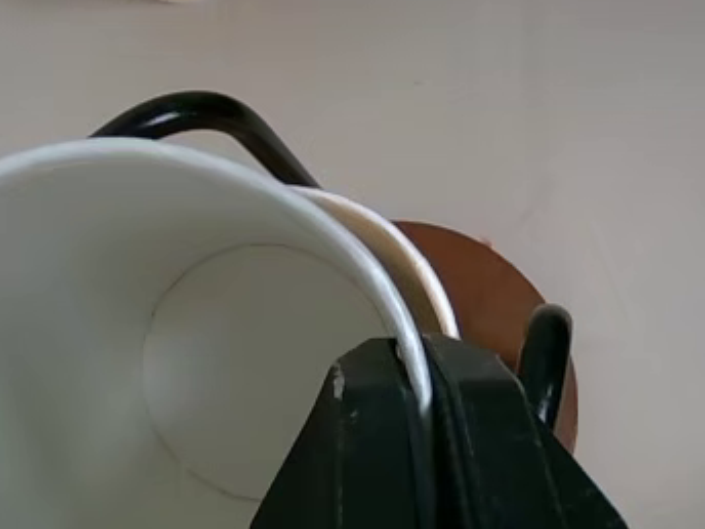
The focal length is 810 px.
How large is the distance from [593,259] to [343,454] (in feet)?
0.600

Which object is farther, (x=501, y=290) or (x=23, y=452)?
(x=501, y=290)

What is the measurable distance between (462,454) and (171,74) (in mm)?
232

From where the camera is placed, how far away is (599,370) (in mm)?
230

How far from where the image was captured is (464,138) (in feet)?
0.822

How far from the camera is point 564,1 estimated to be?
10.00 inches

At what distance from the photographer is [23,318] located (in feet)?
0.373

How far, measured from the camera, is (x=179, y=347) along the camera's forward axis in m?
0.159

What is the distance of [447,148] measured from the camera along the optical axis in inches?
9.87

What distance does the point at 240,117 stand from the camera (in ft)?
0.478

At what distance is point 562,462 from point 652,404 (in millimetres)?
171

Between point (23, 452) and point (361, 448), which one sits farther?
point (23, 452)

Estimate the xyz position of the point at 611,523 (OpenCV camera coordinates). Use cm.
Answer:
(2.1, 2.1, 6.5)

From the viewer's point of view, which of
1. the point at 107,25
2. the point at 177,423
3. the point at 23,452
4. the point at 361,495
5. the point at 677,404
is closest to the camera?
the point at 361,495

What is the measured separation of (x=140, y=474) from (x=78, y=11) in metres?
0.195

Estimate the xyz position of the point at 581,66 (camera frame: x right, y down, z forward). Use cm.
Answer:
(6.8, -5.9, 24.9)

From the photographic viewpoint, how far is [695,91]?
9.50 inches

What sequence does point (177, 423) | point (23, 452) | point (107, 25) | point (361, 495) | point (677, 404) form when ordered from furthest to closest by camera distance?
point (107, 25)
point (677, 404)
point (177, 423)
point (23, 452)
point (361, 495)

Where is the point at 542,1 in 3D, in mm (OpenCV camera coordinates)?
(58, -81, 255)

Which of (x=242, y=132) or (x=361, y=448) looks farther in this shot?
(x=242, y=132)

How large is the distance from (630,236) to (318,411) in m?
0.182

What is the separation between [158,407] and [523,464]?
0.109 meters

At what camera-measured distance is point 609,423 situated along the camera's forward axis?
0.227m
